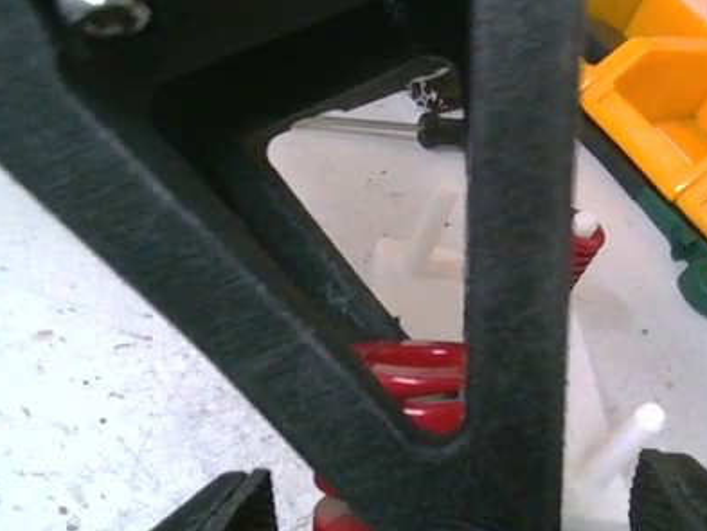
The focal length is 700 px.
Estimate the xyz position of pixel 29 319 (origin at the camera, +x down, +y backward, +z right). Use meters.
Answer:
(0.023, -0.322, -0.140)

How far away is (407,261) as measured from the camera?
0.40 m

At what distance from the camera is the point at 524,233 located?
0.07 m

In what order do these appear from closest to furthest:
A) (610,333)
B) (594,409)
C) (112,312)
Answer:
1. (112,312)
2. (594,409)
3. (610,333)

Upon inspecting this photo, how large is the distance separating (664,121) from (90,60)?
621mm

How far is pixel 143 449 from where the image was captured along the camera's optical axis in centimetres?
29.4

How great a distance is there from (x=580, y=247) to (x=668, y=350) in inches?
4.43

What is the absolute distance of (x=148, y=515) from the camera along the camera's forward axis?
0.28 metres

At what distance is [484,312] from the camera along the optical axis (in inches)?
2.73

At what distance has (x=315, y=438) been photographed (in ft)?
0.25

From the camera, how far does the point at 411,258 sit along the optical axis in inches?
15.91

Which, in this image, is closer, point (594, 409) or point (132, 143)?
point (132, 143)

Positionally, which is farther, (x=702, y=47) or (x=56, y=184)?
(x=702, y=47)

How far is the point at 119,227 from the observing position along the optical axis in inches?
2.68

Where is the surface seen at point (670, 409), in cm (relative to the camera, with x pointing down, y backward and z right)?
(8.1, -37.7, 17.9)

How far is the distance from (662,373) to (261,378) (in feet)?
1.24

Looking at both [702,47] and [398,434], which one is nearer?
[398,434]

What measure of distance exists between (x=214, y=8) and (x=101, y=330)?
0.922 feet

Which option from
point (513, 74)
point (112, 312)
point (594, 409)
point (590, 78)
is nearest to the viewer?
point (513, 74)

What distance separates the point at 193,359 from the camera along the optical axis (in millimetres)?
325

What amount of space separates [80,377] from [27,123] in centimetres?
26.5

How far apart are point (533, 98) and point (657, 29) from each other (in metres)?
0.66

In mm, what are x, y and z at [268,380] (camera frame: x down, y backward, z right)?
(12, -74, -9)
